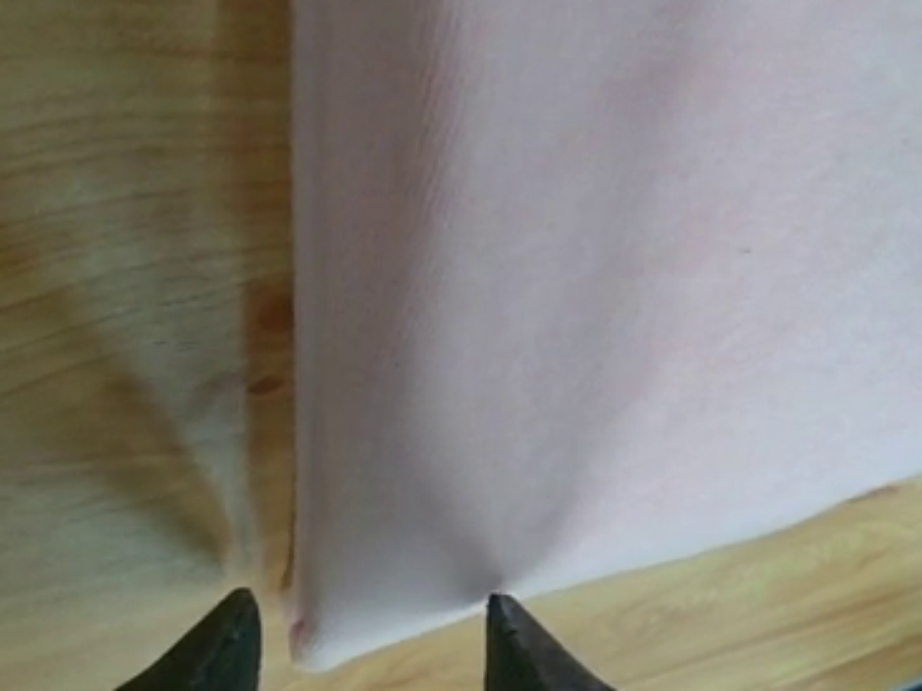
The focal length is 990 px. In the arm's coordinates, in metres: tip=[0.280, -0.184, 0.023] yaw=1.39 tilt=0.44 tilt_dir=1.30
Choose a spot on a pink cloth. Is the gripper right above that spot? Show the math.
Pink cloth: at (728, 193)
Going straight down, the gripper lands at: (360, 603)
Error right in the image ≈ 0.045 m
Error up in the image ≈ 0.063 m
Image right, in the arm's axes = (cos(yaw), sin(yaw)) = (cos(1.39), sin(1.39)) = (0.180, 0.984)
Image up, in the arm's axes = (-sin(yaw), cos(yaw)) = (-0.984, 0.180)
Move = error right × image right + error up × image up = 0.045 × (0.180, 0.984) + 0.063 × (-0.984, 0.180) = (-0.054, 0.056) m
Goal = tip + move = (0.280, -0.184) + (-0.054, 0.056) = (0.226, -0.128) m
Distance to move = √((-0.054)² + 0.056²) = 0.078 m
Lined up (within 0.02 m)? 0.078 ≥ 0.02, so no
